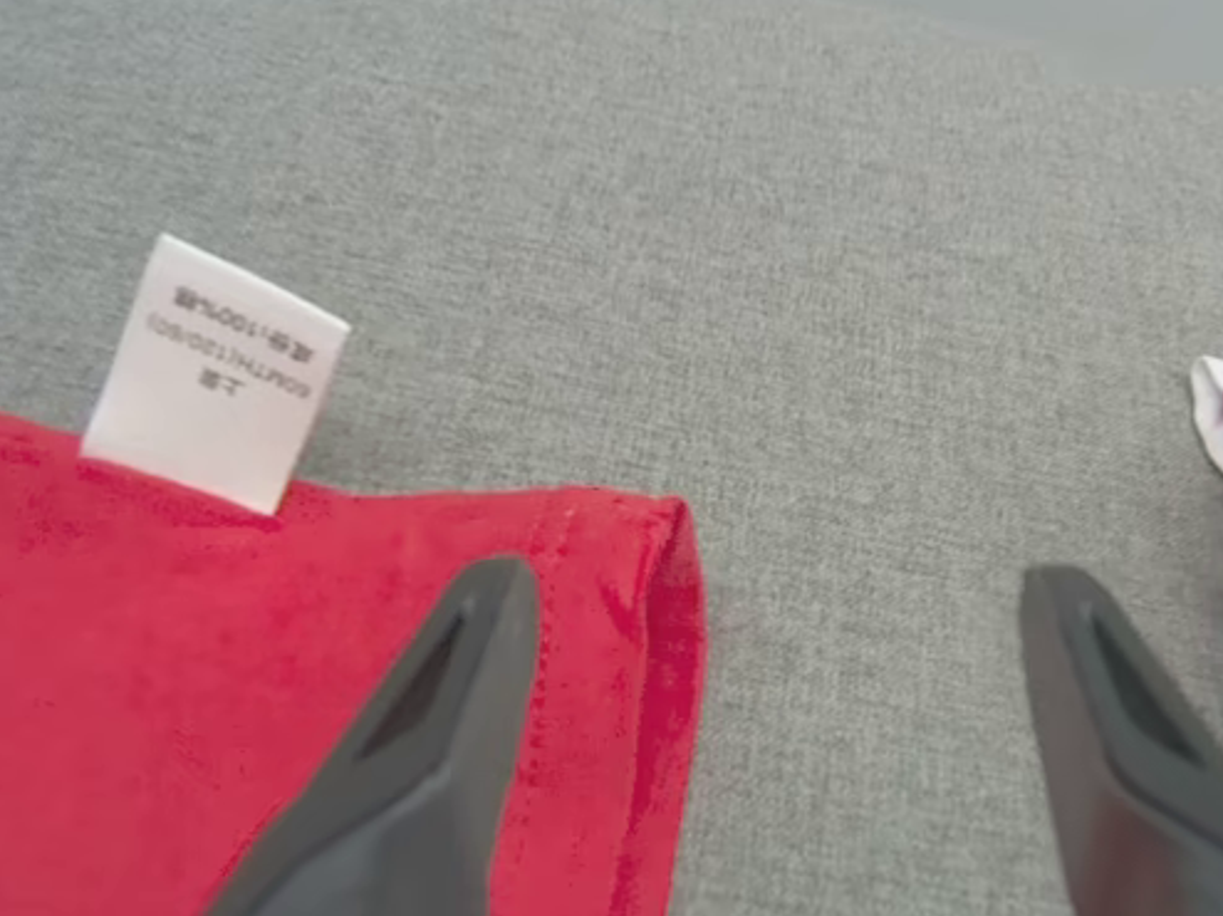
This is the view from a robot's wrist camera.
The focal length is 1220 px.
The span of the small white tag from edge to edge is 2.6 cm.
